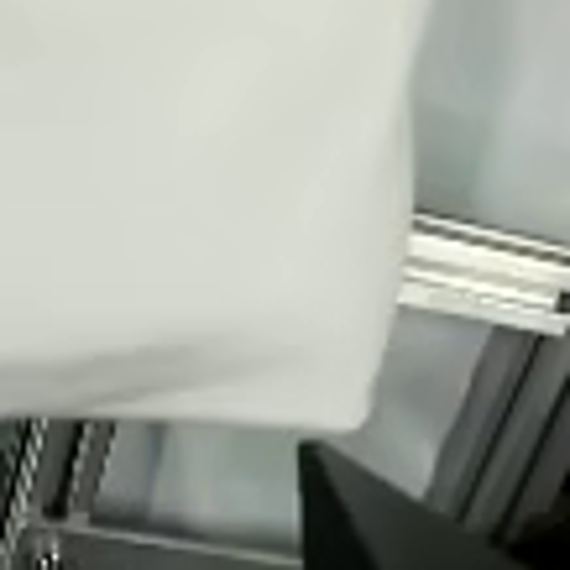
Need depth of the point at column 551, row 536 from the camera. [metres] ~0.429 metres
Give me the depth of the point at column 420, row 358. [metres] ~0.389 metres
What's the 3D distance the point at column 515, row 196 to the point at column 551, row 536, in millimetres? ~129 millimetres
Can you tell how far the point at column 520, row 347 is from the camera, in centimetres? ~39.5 centimetres
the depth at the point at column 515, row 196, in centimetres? ~37.1 centimetres
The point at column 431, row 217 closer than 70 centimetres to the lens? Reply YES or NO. YES
